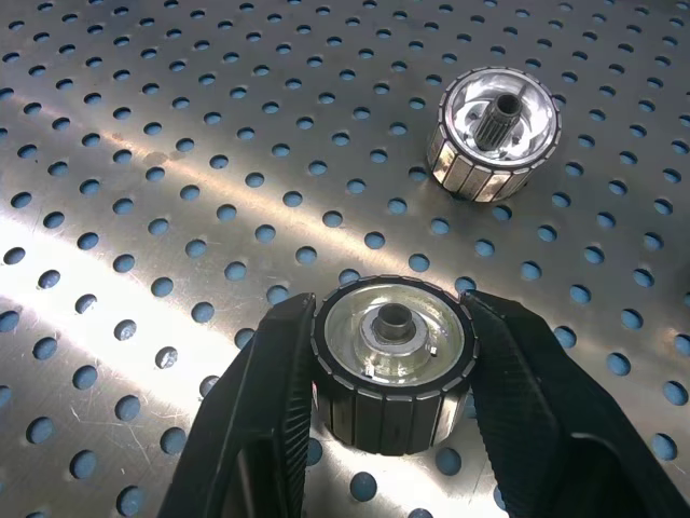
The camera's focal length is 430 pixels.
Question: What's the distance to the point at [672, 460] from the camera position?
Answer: The depth is 114 millimeters.

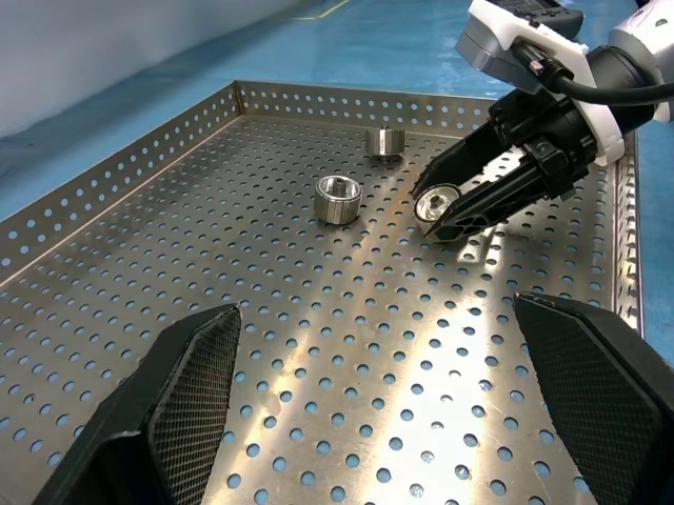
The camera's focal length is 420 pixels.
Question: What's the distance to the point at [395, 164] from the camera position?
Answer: The depth is 395 millimeters.

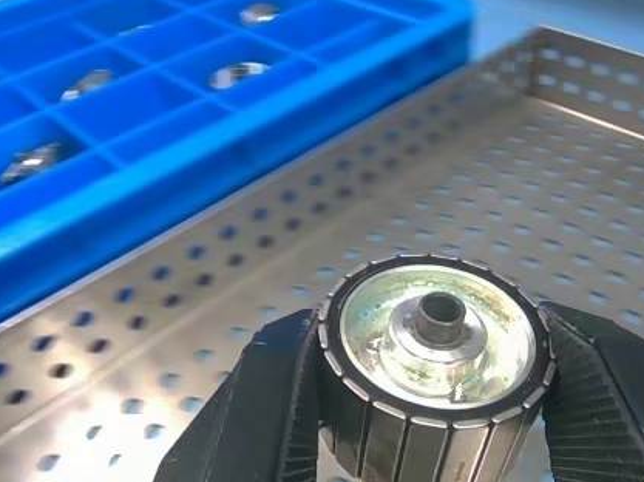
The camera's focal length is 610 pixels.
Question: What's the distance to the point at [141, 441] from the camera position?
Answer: The depth is 220 millimeters.

